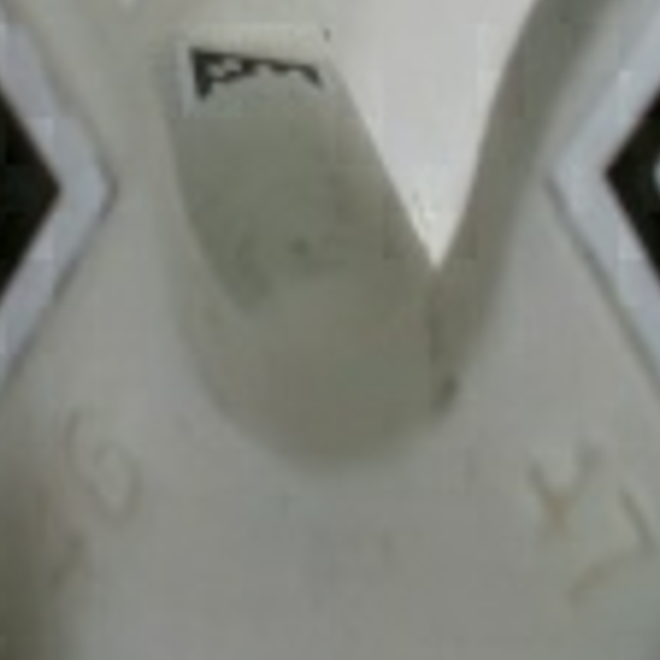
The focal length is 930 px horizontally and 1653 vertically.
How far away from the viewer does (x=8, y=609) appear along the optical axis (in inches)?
2.69

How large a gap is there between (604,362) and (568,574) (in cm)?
1.0

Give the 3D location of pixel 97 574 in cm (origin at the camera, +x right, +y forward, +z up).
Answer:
(-1.7, 6.8, -1.0)

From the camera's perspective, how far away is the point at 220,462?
6.7 cm

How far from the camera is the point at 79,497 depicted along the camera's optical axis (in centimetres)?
6.7

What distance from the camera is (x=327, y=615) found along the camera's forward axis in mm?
71

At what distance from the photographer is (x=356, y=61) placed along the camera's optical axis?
18.0cm

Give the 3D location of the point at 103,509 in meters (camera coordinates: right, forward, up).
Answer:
(-0.016, 0.067, -0.007)

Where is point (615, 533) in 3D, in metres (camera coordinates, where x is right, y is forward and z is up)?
(0.021, 0.071, -0.008)

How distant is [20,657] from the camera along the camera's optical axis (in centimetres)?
7.0

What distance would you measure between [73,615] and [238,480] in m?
0.01

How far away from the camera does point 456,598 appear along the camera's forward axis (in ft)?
0.23

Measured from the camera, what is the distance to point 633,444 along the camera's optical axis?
6.8 centimetres

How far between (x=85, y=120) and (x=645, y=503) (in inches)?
1.67

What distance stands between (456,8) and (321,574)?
0.12 m

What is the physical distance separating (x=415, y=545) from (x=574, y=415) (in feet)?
0.04

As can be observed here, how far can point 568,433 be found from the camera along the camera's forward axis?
68 mm
